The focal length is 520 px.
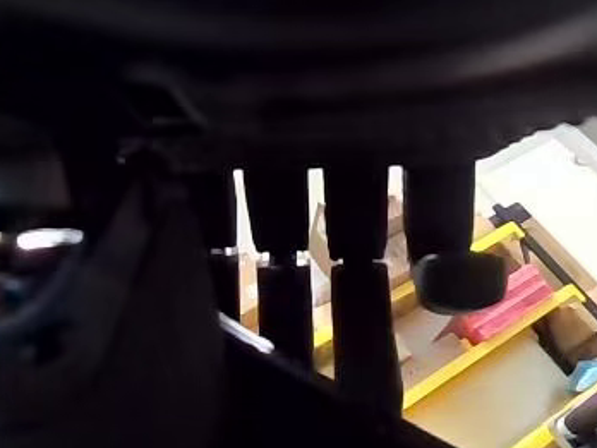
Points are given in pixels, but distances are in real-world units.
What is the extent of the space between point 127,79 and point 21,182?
0.02 m

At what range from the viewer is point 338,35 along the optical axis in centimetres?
5.3

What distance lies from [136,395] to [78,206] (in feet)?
0.08

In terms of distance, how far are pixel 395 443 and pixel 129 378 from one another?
38mm

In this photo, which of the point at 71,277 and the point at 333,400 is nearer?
the point at 71,277

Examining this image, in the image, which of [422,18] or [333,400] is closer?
[422,18]

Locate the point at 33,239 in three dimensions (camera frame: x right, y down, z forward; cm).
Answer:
(-3.0, 0.2, 5.7)

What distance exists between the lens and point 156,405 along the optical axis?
64mm

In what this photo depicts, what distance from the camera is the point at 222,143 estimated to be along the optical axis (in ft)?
0.21

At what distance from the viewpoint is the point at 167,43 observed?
0.05 meters

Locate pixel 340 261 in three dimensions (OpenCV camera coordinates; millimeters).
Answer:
(12, 11, 147)

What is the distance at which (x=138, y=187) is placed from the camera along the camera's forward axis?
0.200 ft

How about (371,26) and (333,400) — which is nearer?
(371,26)

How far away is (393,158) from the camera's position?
7.4cm

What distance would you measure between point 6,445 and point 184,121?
0.04 metres

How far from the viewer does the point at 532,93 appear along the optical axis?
0.203ft

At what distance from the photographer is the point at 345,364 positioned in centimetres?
12.6

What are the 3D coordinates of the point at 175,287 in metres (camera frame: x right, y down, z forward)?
(-0.016, 0.008, 0.065)

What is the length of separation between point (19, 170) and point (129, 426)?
3.4cm

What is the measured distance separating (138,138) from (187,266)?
0.68 inches

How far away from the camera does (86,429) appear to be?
2.34 inches
